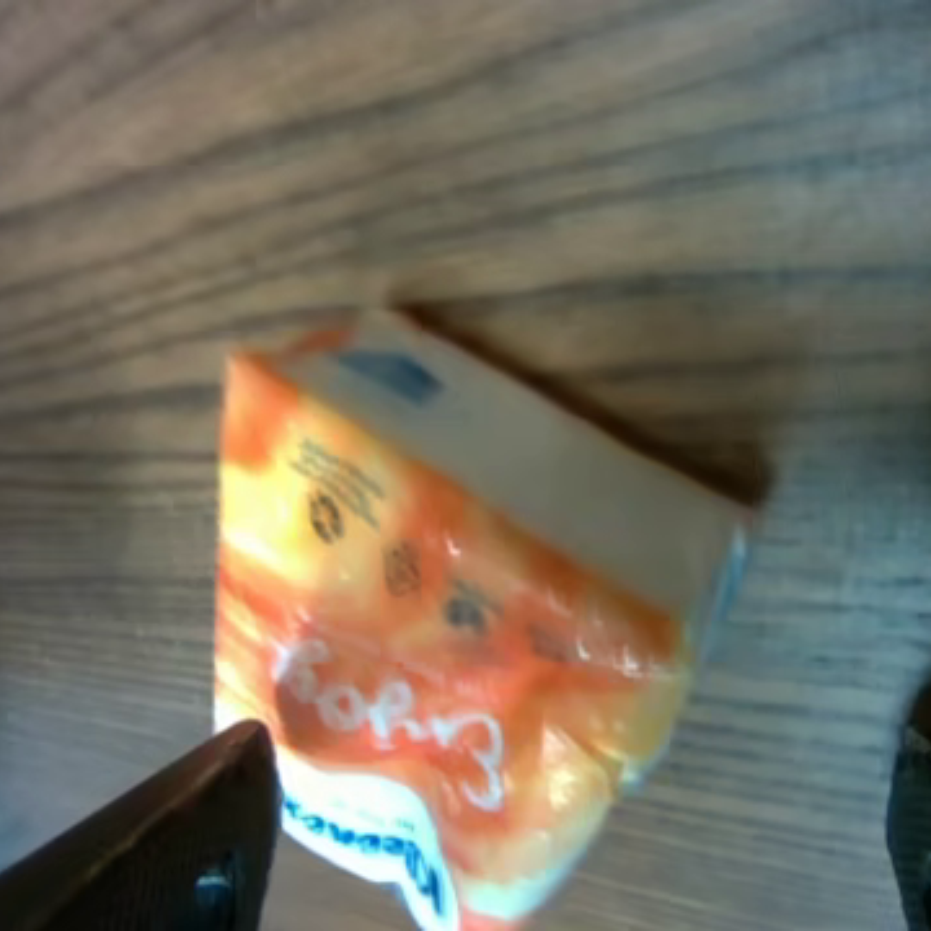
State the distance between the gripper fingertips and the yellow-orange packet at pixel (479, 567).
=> It's 2.9 centimeters.
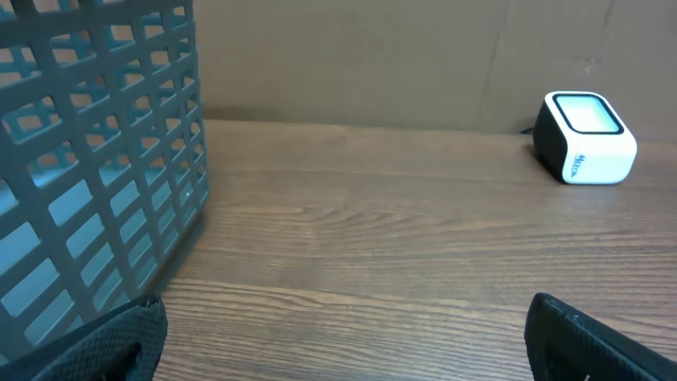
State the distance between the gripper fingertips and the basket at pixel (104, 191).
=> It's 17.6 centimeters.
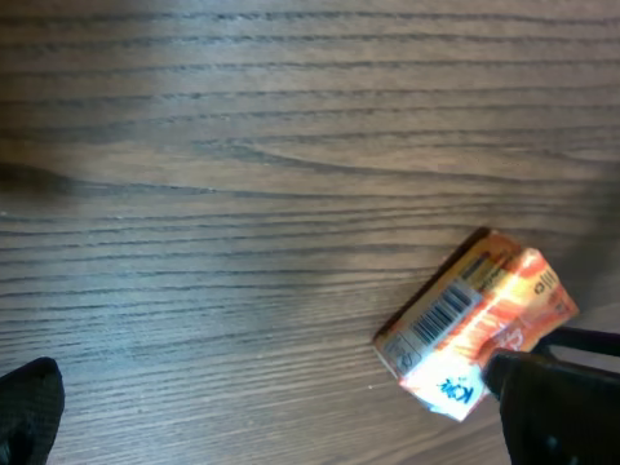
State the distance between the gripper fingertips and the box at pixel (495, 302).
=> It's 11.2 centimeters.
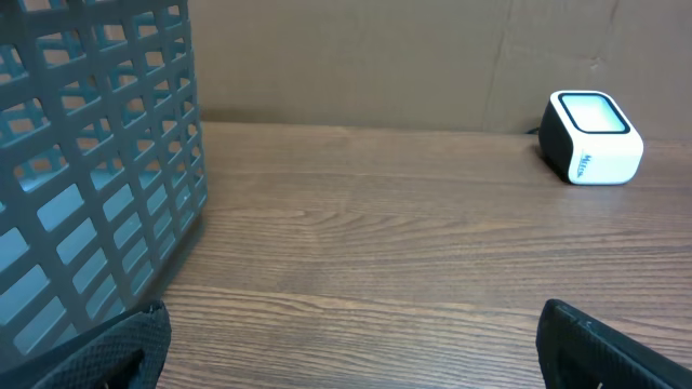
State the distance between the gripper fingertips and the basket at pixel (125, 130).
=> It's 20.1 centimeters.
